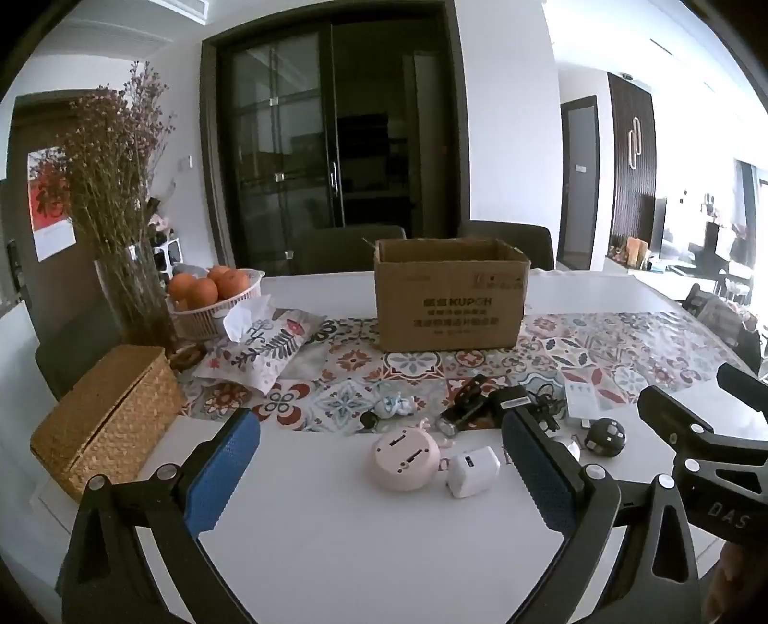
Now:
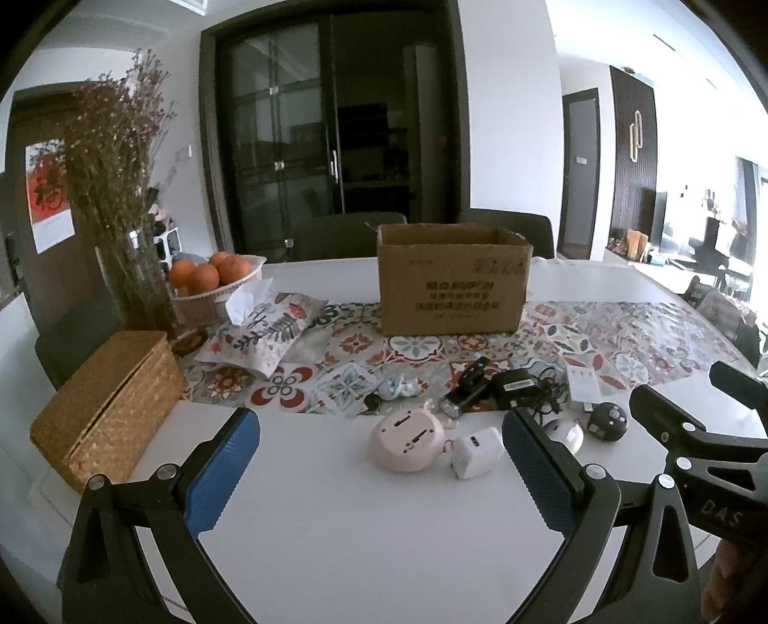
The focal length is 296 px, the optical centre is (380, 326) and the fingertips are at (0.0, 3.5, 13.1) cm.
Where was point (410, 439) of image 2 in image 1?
[404, 458]
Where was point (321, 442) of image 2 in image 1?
[319, 458]
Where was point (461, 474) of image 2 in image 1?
[456, 493]
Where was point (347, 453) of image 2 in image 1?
[344, 470]
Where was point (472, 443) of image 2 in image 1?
[466, 463]
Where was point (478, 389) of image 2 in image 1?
[475, 407]
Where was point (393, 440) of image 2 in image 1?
[388, 459]
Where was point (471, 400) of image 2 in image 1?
[468, 418]
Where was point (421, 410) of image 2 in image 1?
[416, 429]
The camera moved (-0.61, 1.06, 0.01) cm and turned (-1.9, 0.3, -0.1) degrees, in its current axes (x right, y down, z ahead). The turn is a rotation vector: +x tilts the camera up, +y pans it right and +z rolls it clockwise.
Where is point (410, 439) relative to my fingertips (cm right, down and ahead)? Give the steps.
In image 1: (404, 458)
Lens distortion: small
Corrected for the turn = (404, 458) rotated by (1.9, -0.3, 0.1) degrees = (402, 446)
Disparity in x = 402 - 410 = -8 px, too small to triangulate
Depth by eye ~ 26.5 cm
Right of the camera ~ 2.8 cm
Down from the camera ~ 10.7 cm
Offset = (right, down, depth) - fingertips = (2.8, 10.7, 26.5) - (0.0, 3.5, 13.1) = (2.8, 7.2, 13.4) cm
If I closed now, would that point be between the fingertips? no
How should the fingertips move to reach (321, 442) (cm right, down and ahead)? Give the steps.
In image 1: (319, 458)
Lens distortion: small
Corrected for the turn = (319, 458) rotated by (1.9, -0.3, 0.1) degrees = (318, 446)
Disparity in y = 446 - 442 = 4 px, too small to triangulate
Depth by eye ~ 30.5 cm
Right of the camera ~ -6.5 cm
Down from the camera ~ 12.9 cm
Offset = (right, down, depth) - fingertips = (-6.5, 12.9, 30.5) - (0.0, 3.5, 13.1) = (-6.5, 9.4, 17.4) cm
If I closed now, would that point be between the fingertips? no
